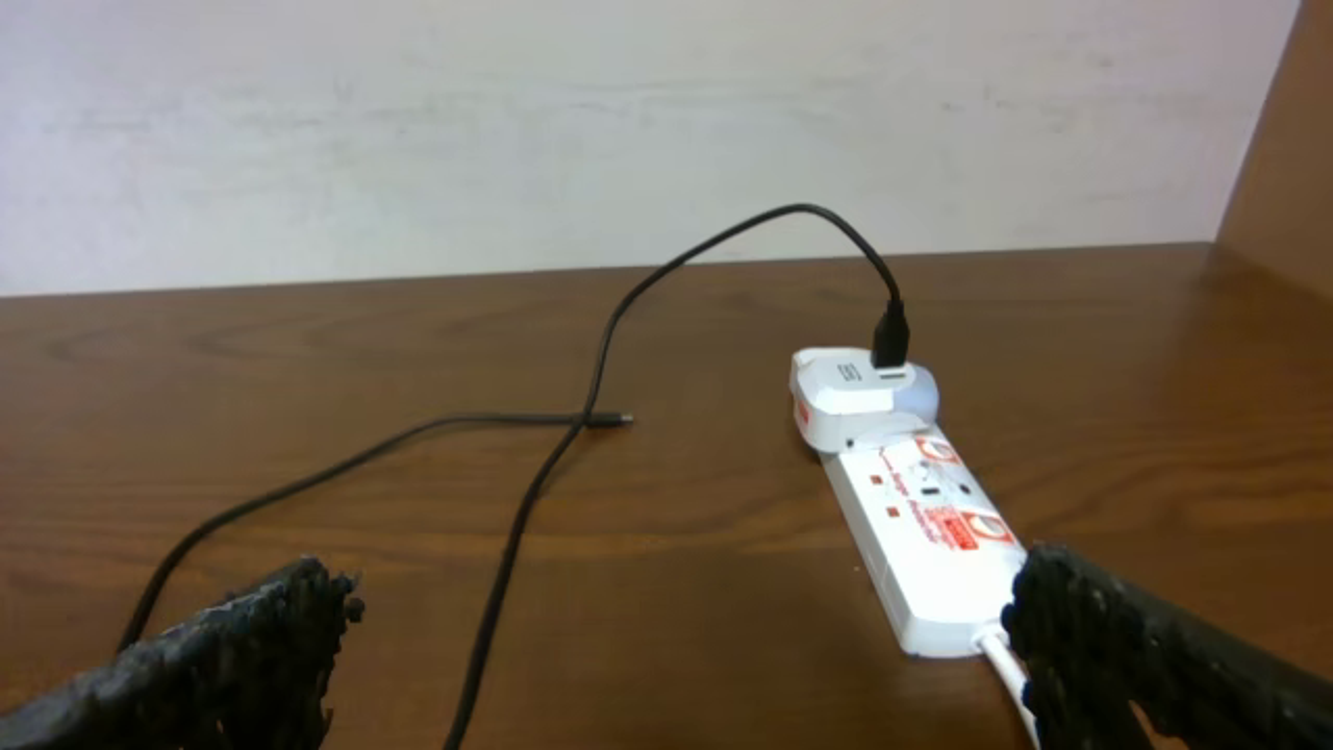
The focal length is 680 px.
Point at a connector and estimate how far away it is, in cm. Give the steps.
Pixel: (890, 332)
Edges: (887, 367), (895, 300)
Apparent size = √((895 - 887)² + (367 - 300)²) = 67 px
Physical size ≈ 3.5 cm
Depth = focal length × physical size / apparent size = 680 × 3.5 / 67 = 35.5 cm
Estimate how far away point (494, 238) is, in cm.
59.0
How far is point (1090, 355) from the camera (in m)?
0.460
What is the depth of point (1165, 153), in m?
0.588
